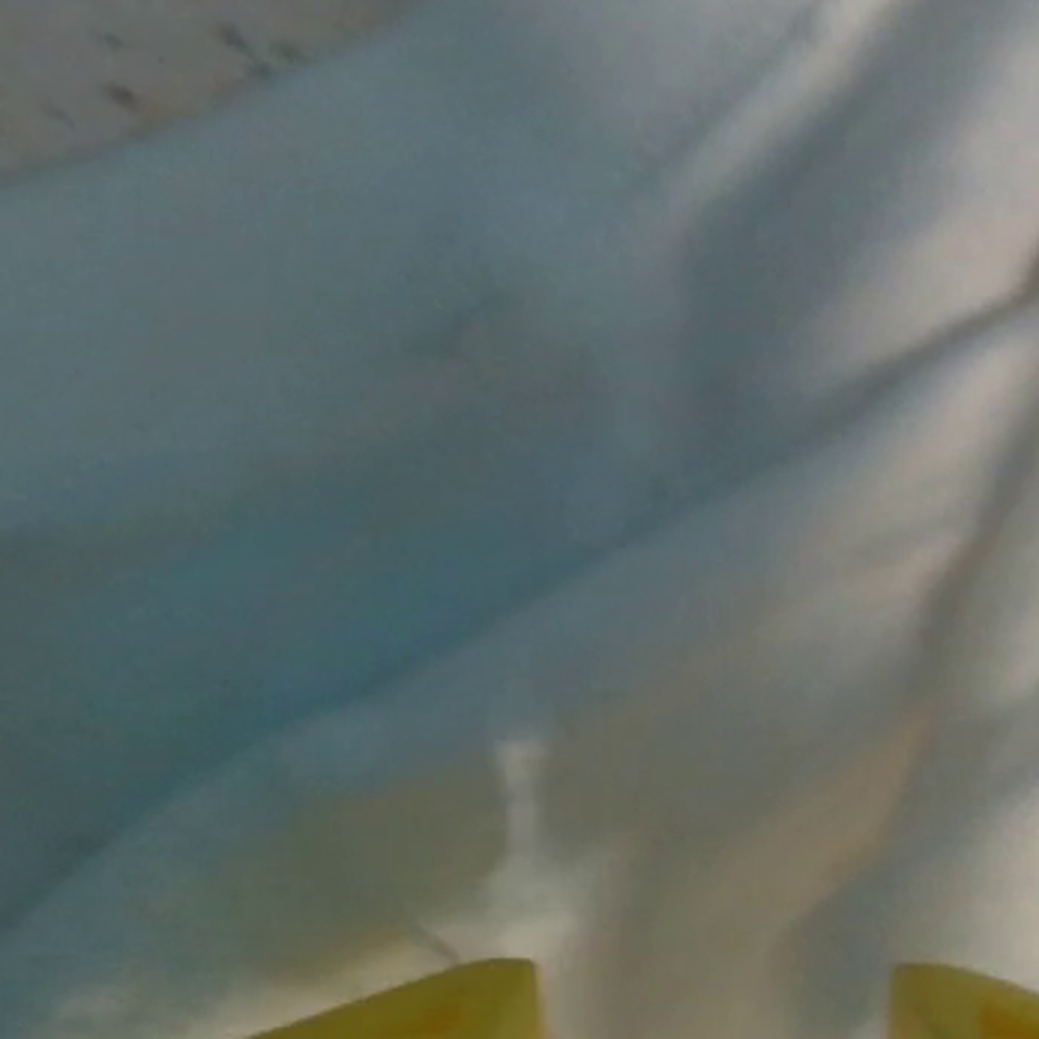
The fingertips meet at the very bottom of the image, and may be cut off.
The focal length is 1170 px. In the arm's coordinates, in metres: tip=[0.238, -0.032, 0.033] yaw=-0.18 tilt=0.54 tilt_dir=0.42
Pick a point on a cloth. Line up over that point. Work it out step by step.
Cloth: at (872, 423)
Going straight down, the gripper lands at: (613, 910)
Error right in the image ≈ 0.027 m
Error up in the image ≈ 0.047 m
Image right, in the arm's axes = (cos(yaw), sin(yaw)) = (cos(-0.18), sin(-0.18)) = (0.984, -0.179)
Image up, in the arm's axes = (-sin(yaw), cos(yaw)) = (0.179, 0.984)
Move = error right × image right + error up × image up = 0.027 × (0.984, -0.179) + 0.047 × (0.179, 0.984) = (0.035, 0.041) m
New position = tip + move = (0.238, -0.032) + (0.035, 0.041) = (0.273, 0.009) m
Distance to move = √(0.035² + 0.041²) = 0.054 m
Lined up already (within 0.02 m)? 0.054 ≥ 0.02, so no
